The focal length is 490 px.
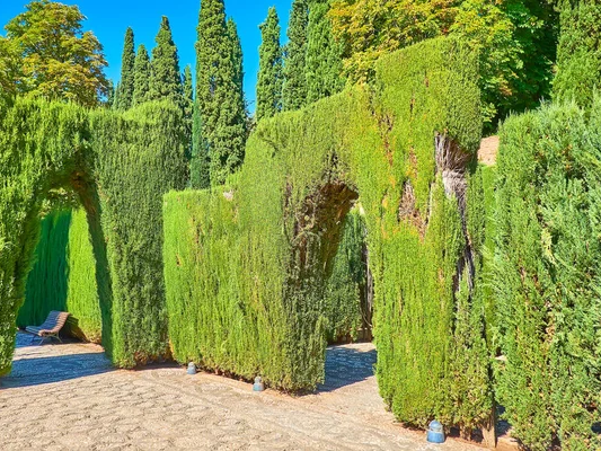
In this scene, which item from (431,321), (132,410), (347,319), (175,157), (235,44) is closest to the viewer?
(431,321)

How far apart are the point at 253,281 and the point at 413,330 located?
262cm

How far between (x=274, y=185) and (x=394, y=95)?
2.07 metres

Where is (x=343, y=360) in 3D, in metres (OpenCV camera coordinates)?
(0.76, 2.40, 8.78)

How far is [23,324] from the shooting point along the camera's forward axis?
44.0ft

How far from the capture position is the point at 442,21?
17146 mm

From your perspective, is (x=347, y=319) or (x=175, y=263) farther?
(x=347, y=319)

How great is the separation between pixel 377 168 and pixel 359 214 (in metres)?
6.29

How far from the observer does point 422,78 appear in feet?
14.9

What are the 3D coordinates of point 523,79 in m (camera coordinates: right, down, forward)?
(8.70, -5.69, 19.25)

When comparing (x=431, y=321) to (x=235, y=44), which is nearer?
(x=431, y=321)

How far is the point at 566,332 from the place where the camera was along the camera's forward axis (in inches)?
138

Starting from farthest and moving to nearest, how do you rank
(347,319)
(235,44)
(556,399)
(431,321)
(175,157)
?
(235,44), (347,319), (175,157), (431,321), (556,399)

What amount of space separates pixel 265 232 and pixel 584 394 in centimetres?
396

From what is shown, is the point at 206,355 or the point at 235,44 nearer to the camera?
the point at 206,355

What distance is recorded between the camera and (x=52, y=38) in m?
21.3

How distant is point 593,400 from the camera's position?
334cm

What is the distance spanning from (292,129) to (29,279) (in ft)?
34.3

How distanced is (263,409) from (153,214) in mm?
3988

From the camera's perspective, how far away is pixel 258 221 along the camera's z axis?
648cm

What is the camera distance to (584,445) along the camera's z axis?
11.1 ft

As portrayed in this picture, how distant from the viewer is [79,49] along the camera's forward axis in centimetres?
2111

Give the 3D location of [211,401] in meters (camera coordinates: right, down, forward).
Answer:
(-1.08, 2.13, 5.93)
